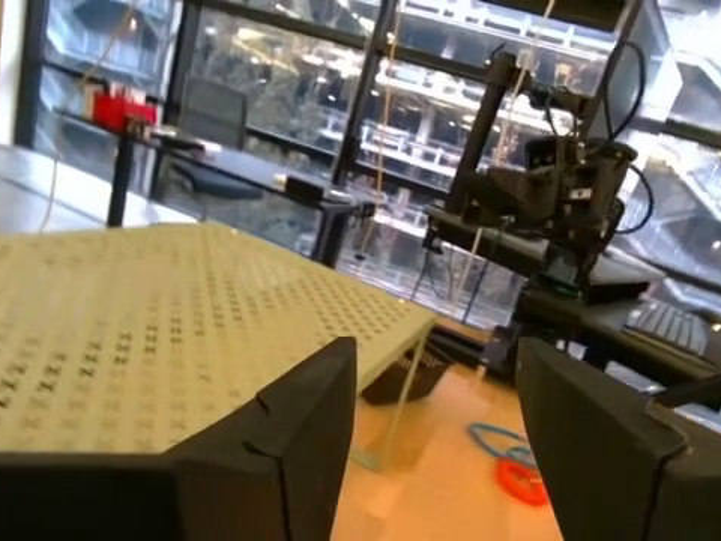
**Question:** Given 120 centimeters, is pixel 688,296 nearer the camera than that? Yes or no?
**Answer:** no

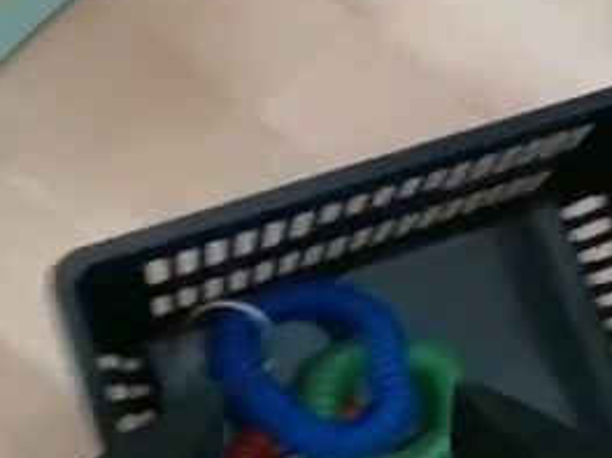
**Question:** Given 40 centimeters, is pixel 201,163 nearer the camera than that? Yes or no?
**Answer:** yes

